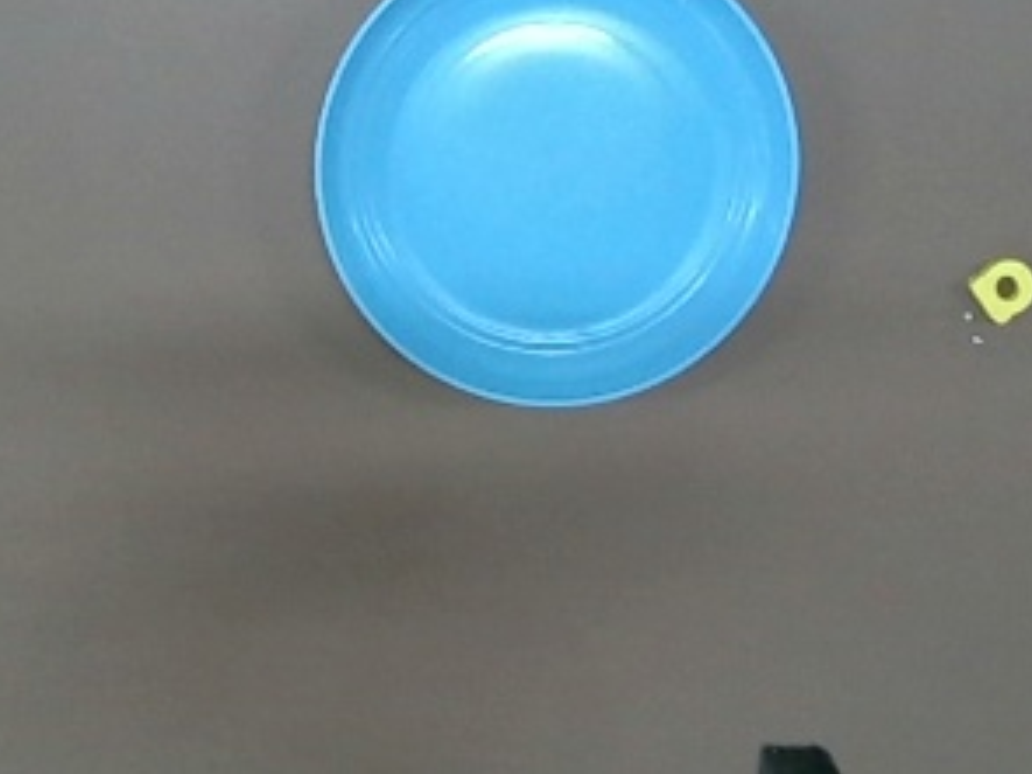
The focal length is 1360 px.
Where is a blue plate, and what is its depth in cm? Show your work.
Position in the image: (557, 159)
Edge pixels: (316, 166), (795, 166)
Size in the image = 795 - 316 = 479 px
Actual size: about 19.6 cm
Distance from the camera = focal length * actual size / size in the image = 1360 * 19.6 / 479 = 55.6 cm
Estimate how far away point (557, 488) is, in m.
0.603
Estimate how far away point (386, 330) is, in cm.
56.4
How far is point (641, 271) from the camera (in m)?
0.578
